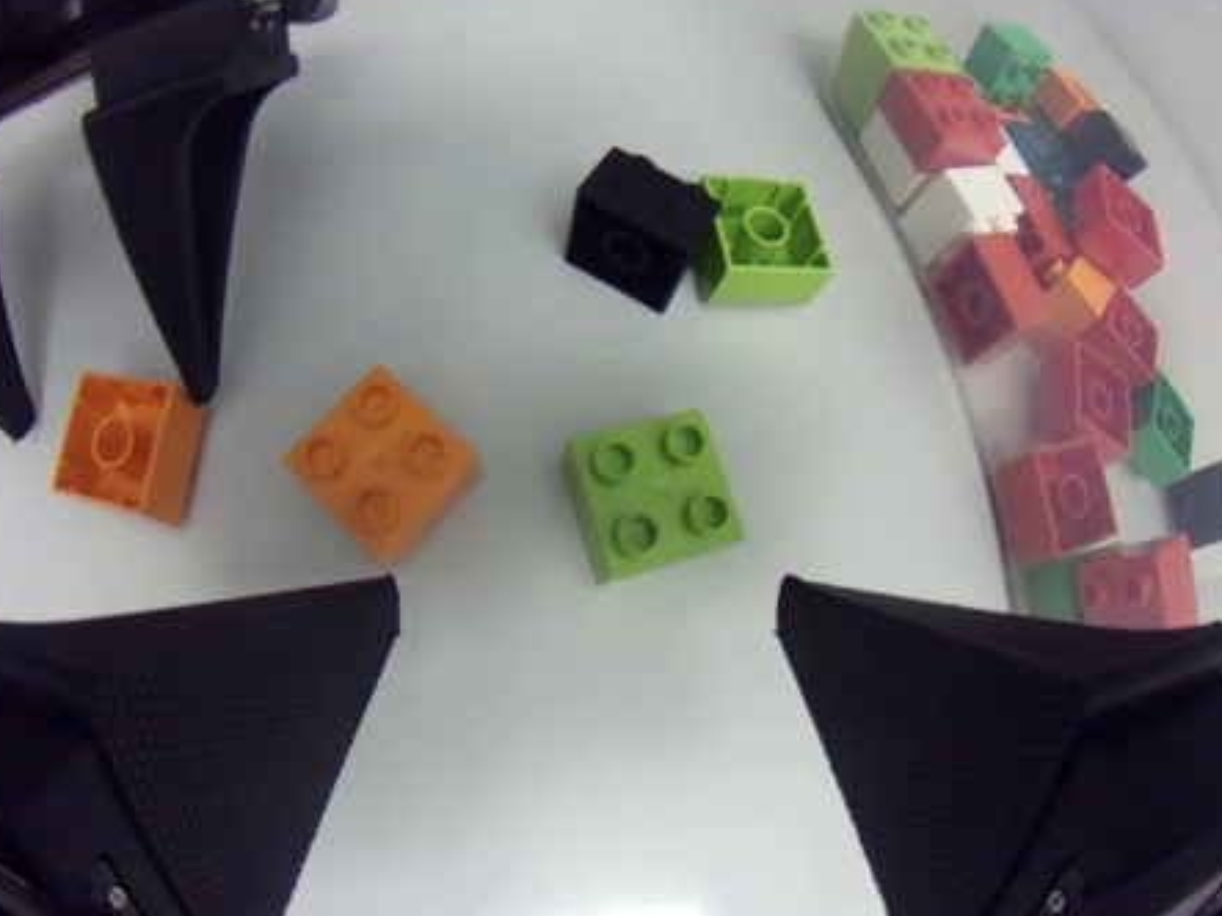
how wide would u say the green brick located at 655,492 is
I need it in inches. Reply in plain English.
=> The green brick located at 655,492: about 1.3in.
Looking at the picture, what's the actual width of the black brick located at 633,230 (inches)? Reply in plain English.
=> My estimate is 1.2in.
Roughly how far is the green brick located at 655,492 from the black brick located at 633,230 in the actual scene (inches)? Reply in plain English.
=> Around 2.4in.
